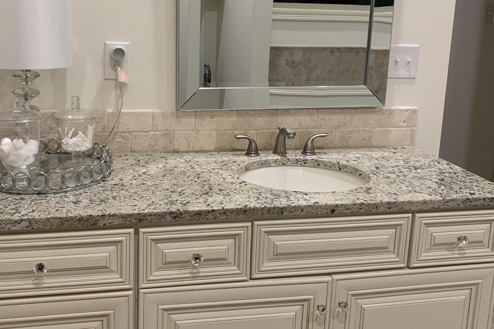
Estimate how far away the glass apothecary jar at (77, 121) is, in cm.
172.8
